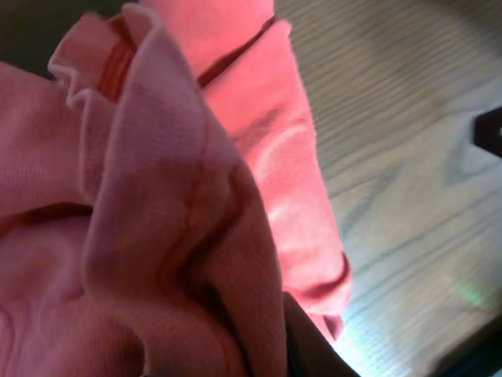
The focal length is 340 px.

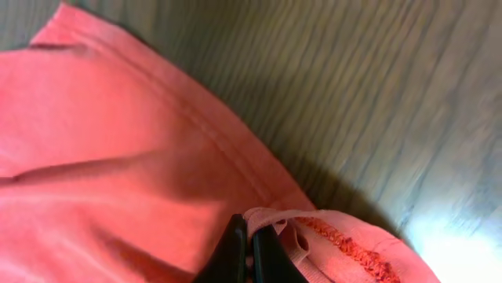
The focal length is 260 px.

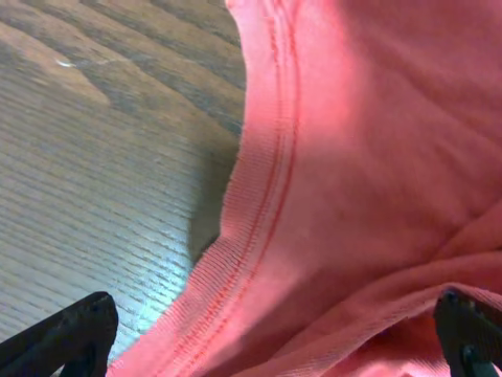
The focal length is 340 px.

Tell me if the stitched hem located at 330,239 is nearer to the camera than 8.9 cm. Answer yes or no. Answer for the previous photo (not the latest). No.
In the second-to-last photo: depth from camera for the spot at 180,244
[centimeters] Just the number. 13.8
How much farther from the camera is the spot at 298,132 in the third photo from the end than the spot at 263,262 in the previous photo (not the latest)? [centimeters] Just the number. 10.5
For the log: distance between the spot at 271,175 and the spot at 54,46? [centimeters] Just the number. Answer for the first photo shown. 12.4
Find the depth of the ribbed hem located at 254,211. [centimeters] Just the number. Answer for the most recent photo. 13.6
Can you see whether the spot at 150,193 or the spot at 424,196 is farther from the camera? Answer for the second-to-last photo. spot at 150,193
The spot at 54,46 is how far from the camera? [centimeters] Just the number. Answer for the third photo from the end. 16.5
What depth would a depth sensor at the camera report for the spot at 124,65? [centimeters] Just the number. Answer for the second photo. 14.8
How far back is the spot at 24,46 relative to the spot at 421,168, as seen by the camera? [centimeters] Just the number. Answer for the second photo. 6.3
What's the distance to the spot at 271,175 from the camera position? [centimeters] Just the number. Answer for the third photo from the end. 16.2
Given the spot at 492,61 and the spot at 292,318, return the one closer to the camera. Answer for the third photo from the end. spot at 292,318
